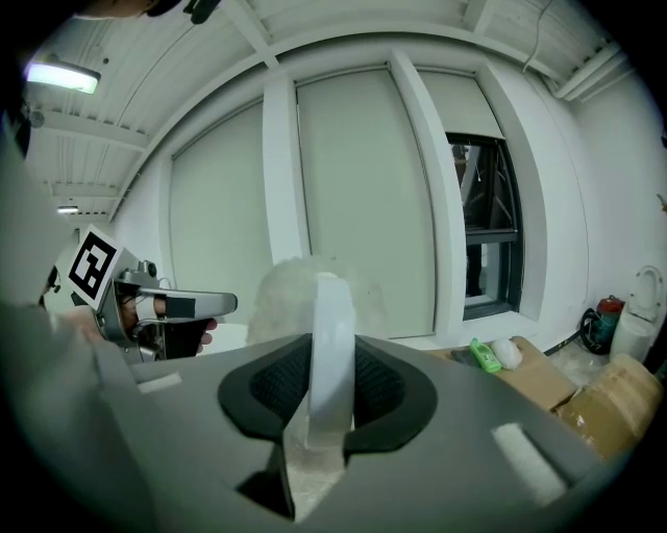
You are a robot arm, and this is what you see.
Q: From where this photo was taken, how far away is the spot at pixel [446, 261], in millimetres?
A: about 774 millimetres
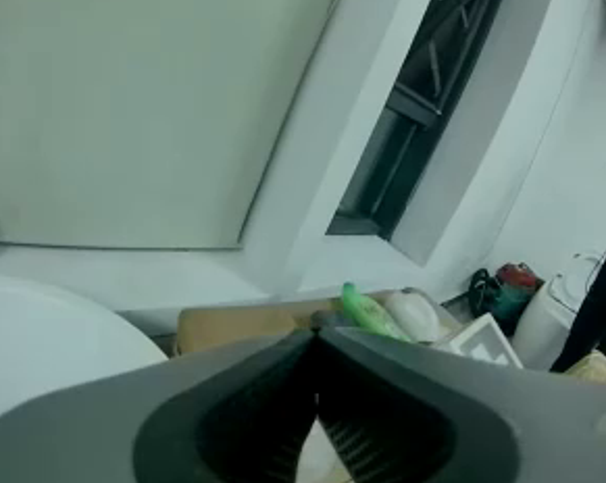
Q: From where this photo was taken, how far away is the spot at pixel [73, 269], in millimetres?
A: about 644 millimetres
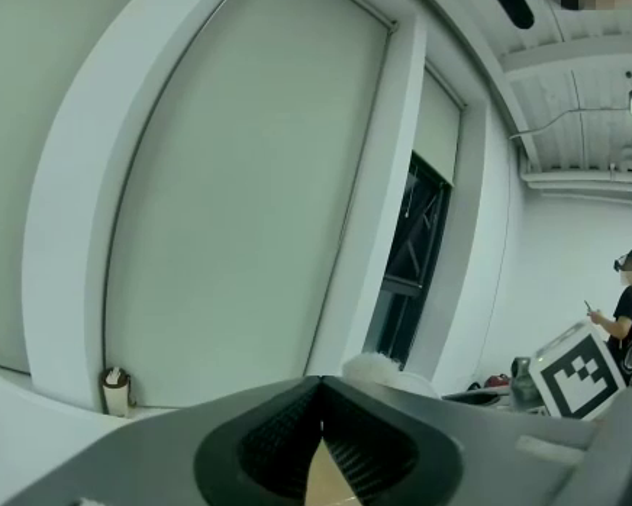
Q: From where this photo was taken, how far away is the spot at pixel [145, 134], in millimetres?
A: about 547 millimetres
